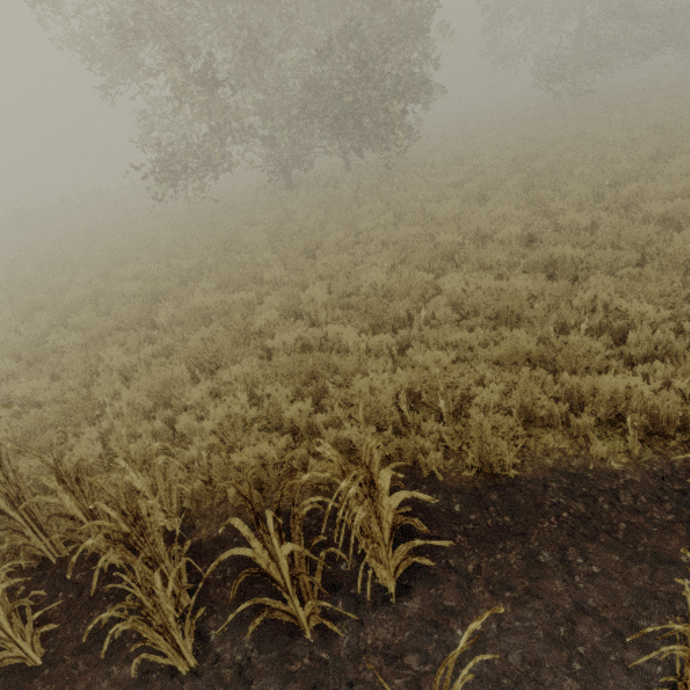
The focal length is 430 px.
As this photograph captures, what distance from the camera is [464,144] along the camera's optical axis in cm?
2319

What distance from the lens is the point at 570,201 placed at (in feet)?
35.7

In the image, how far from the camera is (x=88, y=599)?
4.28 metres

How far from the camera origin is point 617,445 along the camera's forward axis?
4.66m

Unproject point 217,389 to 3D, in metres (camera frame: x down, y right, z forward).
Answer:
(0.67, -1.97, 6.66)

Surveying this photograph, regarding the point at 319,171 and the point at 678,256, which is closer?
the point at 678,256

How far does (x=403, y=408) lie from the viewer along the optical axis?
5359mm

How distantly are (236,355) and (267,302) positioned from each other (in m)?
1.50

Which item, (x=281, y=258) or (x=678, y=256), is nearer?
(x=678, y=256)

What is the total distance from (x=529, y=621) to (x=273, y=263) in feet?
30.9

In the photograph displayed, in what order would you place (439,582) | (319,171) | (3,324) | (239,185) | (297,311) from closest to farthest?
(439,582)
(297,311)
(3,324)
(319,171)
(239,185)

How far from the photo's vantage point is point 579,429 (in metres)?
4.88

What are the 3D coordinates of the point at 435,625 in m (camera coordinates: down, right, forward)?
(2.21, 0.71, 3.58)

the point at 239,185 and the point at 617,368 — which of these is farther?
the point at 239,185

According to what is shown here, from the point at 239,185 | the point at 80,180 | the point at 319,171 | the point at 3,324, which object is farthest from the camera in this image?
the point at 80,180

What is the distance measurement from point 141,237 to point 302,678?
17557 mm

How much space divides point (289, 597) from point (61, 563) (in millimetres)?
2934

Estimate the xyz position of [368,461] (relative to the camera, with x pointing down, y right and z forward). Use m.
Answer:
(0.81, 0.16, 3.09)

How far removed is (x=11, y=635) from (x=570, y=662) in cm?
434

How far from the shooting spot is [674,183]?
10323 millimetres

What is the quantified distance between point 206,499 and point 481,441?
318 centimetres
